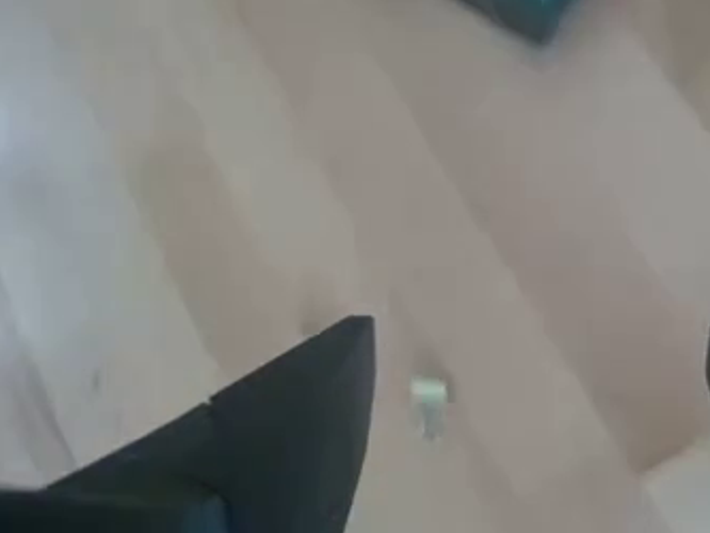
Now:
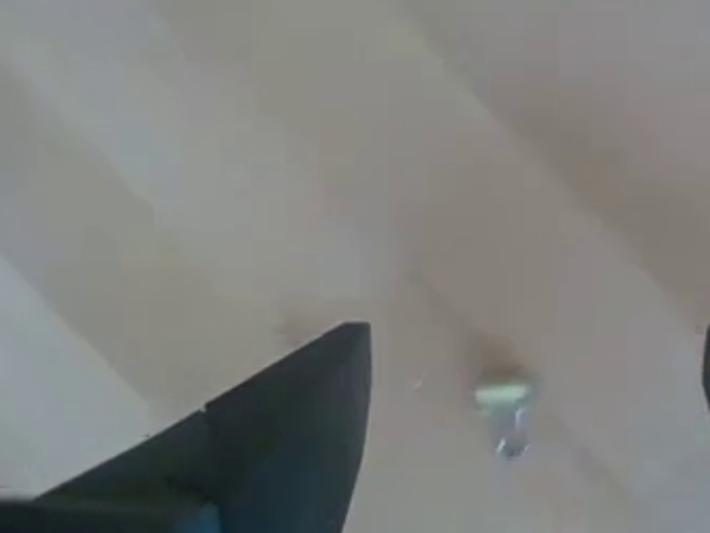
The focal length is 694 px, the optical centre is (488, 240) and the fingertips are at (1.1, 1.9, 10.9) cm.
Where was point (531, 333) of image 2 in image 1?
[459, 352]
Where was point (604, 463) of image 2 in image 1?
[492, 463]
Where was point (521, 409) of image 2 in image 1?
[442, 408]
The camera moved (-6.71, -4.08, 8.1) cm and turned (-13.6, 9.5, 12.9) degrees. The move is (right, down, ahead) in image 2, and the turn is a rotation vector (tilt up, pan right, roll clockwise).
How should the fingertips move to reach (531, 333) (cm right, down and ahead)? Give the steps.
In image 1: (459, 352)
Lens distortion: small
With the camera's turn undone = (459, 352) rotated by (13.6, -9.5, -12.9) degrees = (351, 205)
Parallax in x = 351 − 531 = -180 px
Pixels from centre = 351 − 488 = -137 px
Depth = (focal length × move right − pixels from centre × move ahead) / parallax = (694 × (-6.71) − (-137) × 8.1) / (-180) = (-4656.74 − (-1109.7)) / (-180) = -3547.04 / (-180) = 19.7 cm
Right of the camera = (x − centre x) × depth / focal length = (531 − 488) × 19.7 / 694 = 1.2 cm
Down from the camera = (y − centre y) × depth / focal length = (333 − 240) × 19.7 / 694 = 2.6 cm
From the fingertips = (right, down, depth) − fingertips = (1.2, 2.6, 19.7) − (1.1, 1.9, 10.9) = (0.1, 0.7, 8.8) cm
Between the fingers? no
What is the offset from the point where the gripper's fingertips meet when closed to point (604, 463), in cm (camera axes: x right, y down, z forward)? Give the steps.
In image 1: (492, 463)
Lens distortion: small
With the camera's turn undone = (492, 463) rotated by (13.6, -9.5, -12.9) degrees = (409, 300)
Parallax in x = 409 − 604 = -195 px
Pixels from centre = 409 − 488 = -79 px
Depth = (focal length × move right − pixels from centre × move ahead) / parallax = (694 × (-6.71) − (-79) × 8.1) / (-195) = (-4656.74 − (-639.9)) / (-195) = -4016.84 / (-195) = 20.6 cm
Right of the camera = (x − centre x) × depth / focal length = (604 − 488) × 20.6 / 694 = 3.4 cm
Down from the camera = (y − centre y) × depth / focal length = (463 − 240) × 20.6 / 694 = 6.6 cm
From the fingertips = (right, down, depth) − fingertips = (3.4, 6.6, 20.6) − (1.1, 1.9, 10.9) = (2.3, 4.7, 9.7) cm
Between the fingers? no
